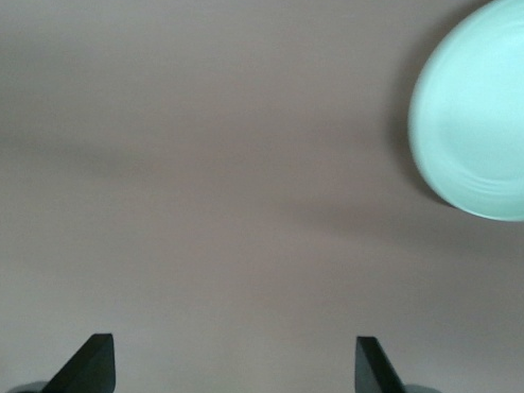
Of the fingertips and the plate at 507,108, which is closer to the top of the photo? The plate at 507,108 is nearer the top of the photo than the fingertips.
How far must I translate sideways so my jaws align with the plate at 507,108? Something like 10.2 inches to the right.
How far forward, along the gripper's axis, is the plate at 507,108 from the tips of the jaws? It's 10.3 inches.
